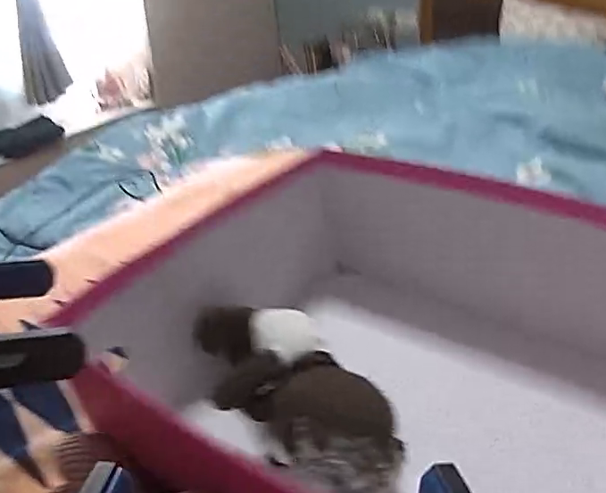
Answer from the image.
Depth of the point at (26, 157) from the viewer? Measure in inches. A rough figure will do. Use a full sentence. Relative to the camera, the point at (26, 157) sits at a depth of 82 in.
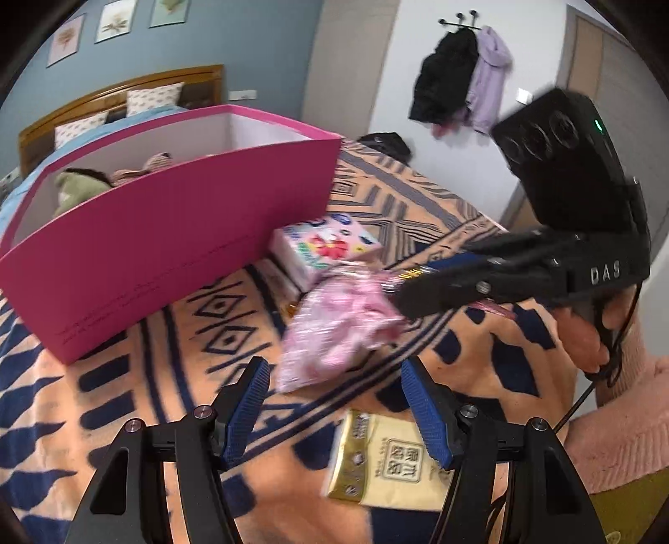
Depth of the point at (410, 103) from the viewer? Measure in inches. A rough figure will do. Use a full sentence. Relative to the camera, the point at (410, 103) sits at a depth of 52 in.
